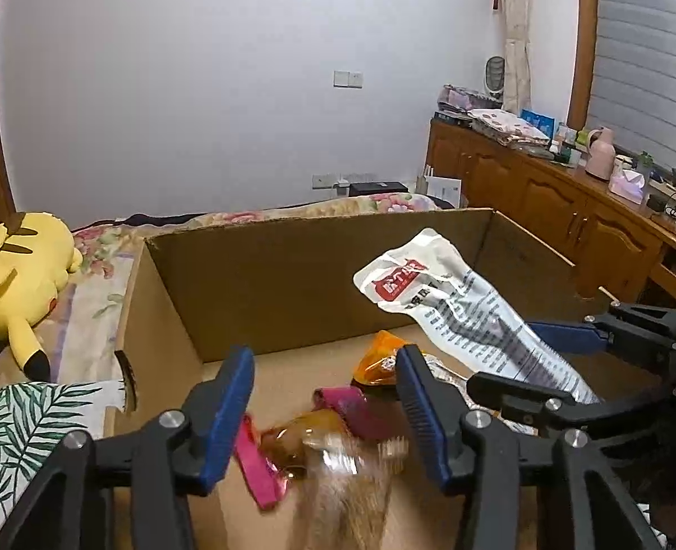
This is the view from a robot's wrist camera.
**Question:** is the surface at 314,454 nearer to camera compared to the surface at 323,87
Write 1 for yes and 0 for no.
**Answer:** 1

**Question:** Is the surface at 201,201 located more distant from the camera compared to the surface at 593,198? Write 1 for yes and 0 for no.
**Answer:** 1

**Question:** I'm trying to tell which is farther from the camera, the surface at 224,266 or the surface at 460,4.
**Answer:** The surface at 460,4.

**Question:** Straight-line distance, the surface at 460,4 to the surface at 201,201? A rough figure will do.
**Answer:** 203 cm.

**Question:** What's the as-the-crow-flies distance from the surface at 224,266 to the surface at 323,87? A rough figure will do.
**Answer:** 176 cm.

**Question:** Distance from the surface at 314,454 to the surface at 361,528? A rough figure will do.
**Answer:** 5 cm.

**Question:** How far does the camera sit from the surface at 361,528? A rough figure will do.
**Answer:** 15 cm.

